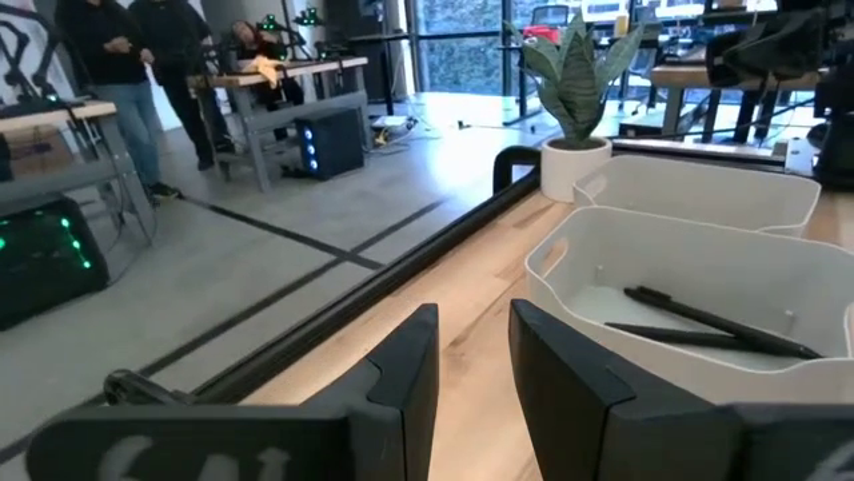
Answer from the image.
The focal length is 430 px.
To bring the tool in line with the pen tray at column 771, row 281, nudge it right.
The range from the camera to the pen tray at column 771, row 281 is three hundred twenty-seven millimetres.
